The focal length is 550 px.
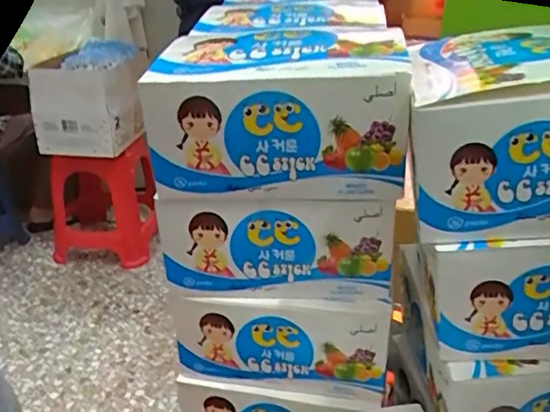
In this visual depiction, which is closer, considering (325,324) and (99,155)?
(325,324)

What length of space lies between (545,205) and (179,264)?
20.7cm

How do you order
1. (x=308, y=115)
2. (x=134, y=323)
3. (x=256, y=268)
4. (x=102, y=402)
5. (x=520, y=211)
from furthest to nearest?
(x=134, y=323) → (x=102, y=402) → (x=256, y=268) → (x=308, y=115) → (x=520, y=211)

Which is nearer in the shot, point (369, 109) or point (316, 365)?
point (369, 109)

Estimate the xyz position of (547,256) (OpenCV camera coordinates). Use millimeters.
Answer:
(131, 24, 263)

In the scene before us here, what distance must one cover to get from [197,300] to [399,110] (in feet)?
0.574

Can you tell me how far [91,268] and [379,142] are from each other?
1865 mm

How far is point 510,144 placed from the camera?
249 mm

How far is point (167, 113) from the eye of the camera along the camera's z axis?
0.295 metres

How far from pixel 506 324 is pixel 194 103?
0.651ft

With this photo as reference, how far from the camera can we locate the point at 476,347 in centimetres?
29.1

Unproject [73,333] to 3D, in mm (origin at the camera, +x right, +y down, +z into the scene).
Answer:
(-620, 393, 1683)

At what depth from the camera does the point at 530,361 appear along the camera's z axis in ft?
0.952

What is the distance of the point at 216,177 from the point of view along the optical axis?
0.309 m

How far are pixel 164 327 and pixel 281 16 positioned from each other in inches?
55.52

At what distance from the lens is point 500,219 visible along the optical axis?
0.261m

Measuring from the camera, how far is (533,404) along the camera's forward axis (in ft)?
0.949

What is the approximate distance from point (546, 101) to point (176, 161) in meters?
0.188

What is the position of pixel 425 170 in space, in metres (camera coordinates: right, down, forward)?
(0.080, -0.019, 0.291)

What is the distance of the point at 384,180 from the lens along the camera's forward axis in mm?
296

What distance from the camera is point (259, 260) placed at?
333 millimetres

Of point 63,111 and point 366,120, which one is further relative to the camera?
point 63,111

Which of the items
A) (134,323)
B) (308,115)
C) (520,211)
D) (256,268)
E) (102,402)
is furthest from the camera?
(134,323)
